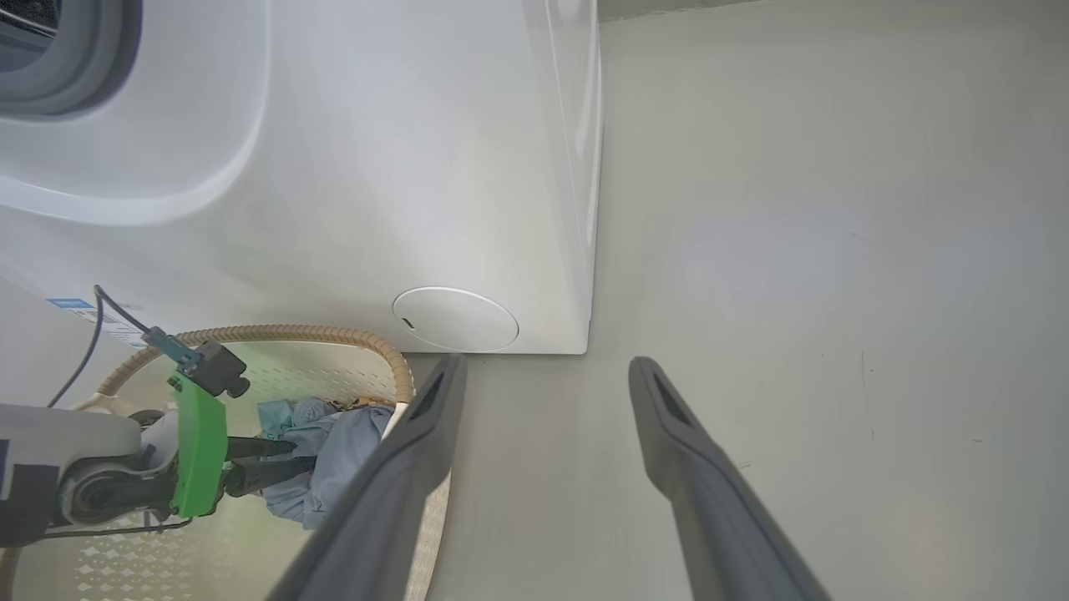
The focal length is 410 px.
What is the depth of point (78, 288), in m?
0.37
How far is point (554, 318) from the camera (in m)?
0.31
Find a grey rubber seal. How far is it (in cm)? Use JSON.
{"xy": [93, 58], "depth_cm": 19.0}
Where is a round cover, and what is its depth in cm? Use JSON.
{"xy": [455, 320], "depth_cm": 33.0}
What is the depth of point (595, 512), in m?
0.30
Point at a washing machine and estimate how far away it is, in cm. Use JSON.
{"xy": [376, 168], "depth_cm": 21.1}
